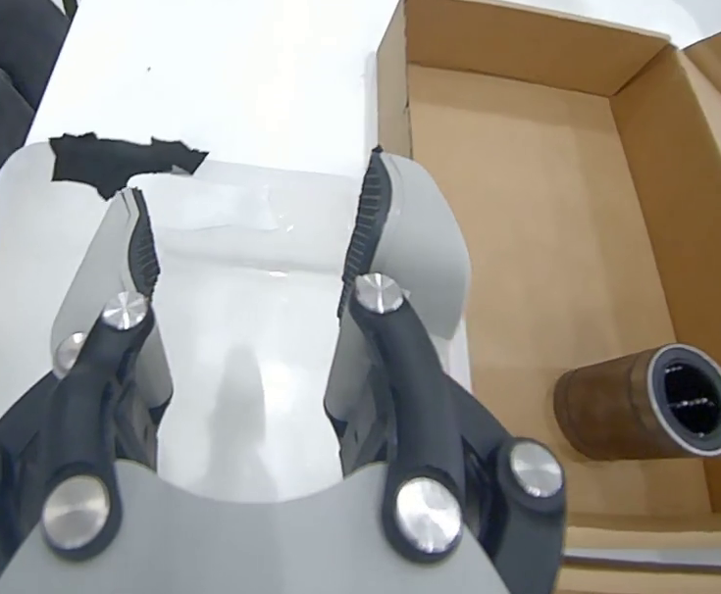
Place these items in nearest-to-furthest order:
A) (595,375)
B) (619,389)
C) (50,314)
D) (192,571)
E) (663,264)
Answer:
(192,571)
(50,314)
(619,389)
(595,375)
(663,264)

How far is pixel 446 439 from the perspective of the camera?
76mm

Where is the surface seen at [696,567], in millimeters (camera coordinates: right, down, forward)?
(147, 118, 245)

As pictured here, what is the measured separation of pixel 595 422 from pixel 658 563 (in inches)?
2.62

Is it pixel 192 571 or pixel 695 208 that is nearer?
pixel 192 571

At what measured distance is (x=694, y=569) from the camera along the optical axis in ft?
0.80

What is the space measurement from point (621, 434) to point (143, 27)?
1.341 ft

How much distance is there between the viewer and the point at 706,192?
0.33 meters

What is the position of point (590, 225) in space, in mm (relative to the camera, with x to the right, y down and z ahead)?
(163, -51, 362)

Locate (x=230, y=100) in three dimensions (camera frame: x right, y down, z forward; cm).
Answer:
(-9.6, -14.2, 31.7)

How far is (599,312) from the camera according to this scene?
343mm

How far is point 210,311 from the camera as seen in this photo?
0.28m

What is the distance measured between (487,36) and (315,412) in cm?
29.4

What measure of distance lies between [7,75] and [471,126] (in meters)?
0.49

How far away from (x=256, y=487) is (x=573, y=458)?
181mm

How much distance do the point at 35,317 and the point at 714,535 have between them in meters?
0.35

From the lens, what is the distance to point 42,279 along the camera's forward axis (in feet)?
0.81

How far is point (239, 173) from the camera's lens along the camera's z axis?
0.20 m

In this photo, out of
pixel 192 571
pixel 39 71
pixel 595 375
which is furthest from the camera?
pixel 39 71

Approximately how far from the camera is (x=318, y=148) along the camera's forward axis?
32.6 centimetres

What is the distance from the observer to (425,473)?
7.1cm

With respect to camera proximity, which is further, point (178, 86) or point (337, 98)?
point (337, 98)

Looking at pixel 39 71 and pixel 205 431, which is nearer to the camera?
pixel 205 431
